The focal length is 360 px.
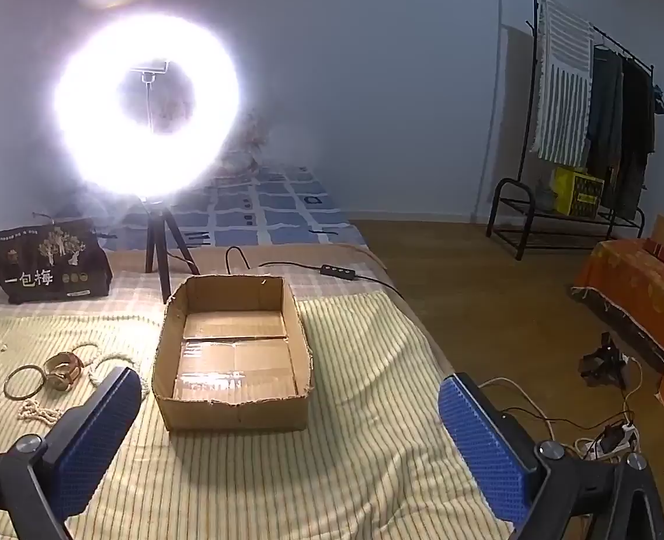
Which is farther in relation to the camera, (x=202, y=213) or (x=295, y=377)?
(x=202, y=213)

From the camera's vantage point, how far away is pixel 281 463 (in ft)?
1.096

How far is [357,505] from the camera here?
0.298 metres

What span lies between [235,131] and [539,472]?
1.326 meters

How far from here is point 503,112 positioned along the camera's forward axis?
194.3 centimetres

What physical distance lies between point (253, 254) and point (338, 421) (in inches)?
18.28

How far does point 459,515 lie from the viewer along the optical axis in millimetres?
290

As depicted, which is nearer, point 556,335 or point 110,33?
point 110,33

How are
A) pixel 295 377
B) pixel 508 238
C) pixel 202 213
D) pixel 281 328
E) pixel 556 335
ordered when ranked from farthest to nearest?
pixel 508 238
pixel 556 335
pixel 202 213
pixel 281 328
pixel 295 377

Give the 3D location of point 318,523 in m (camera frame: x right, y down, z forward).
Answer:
(-0.005, 0.237, 0.277)

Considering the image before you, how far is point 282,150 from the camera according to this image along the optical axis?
5.812 ft

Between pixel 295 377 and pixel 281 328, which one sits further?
pixel 281 328

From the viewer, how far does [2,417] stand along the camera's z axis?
28.1 centimetres

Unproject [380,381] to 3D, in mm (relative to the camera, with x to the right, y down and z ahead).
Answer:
(67, 149, 466)

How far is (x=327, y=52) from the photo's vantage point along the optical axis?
1.579m

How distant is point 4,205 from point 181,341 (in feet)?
2.460

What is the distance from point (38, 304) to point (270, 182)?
1.061 m

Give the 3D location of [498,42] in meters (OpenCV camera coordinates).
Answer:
(1.076, -1.367, 1.720)

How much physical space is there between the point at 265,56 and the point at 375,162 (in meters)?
0.820

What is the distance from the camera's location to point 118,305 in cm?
54.1

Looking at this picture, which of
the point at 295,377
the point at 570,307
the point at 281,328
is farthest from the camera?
the point at 570,307

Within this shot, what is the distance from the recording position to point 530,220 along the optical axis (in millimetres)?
1661

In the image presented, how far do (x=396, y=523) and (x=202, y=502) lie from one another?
190 millimetres
